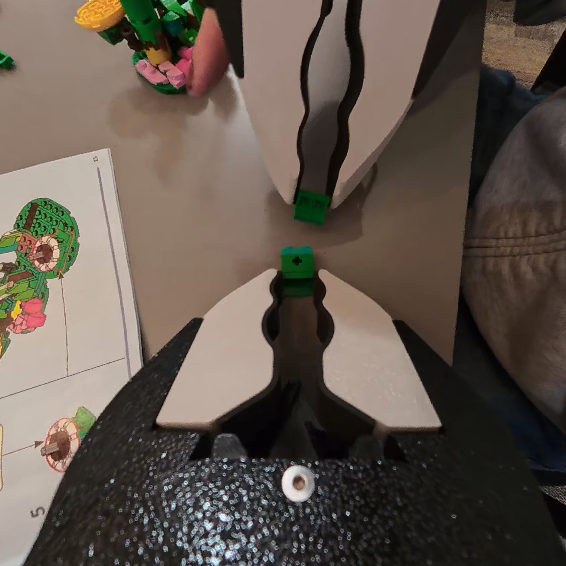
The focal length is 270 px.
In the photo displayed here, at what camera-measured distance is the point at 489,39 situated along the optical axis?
114.5 cm

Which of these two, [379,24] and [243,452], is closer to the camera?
[243,452]

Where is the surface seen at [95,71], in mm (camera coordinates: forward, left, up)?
(195, 125, 140)

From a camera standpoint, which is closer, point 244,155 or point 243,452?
point 243,452

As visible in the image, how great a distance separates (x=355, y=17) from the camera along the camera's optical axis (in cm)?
9.5

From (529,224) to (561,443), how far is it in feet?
0.67

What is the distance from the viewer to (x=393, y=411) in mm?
64

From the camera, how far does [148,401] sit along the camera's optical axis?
6.8cm

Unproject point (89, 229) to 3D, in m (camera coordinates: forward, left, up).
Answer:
(0.160, 0.107, 0.029)

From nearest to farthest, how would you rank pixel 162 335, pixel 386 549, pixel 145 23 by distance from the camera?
pixel 386 549
pixel 162 335
pixel 145 23

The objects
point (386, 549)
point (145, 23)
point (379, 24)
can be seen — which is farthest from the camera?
point (145, 23)

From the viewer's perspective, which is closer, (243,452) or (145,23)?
(243,452)

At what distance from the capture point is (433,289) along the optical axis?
5.56 inches

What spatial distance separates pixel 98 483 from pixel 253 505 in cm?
3.1

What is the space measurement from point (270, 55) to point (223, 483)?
0.415ft

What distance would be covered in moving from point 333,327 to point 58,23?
0.29 m

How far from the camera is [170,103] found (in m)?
0.18

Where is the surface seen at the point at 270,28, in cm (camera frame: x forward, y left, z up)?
(9.5, 0.4, 8.5)

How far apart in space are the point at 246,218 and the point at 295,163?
0.05m

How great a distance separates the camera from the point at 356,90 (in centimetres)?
11.0

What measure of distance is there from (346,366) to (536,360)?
16.8cm

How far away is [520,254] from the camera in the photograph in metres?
0.18

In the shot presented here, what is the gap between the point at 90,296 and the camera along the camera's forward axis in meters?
0.15
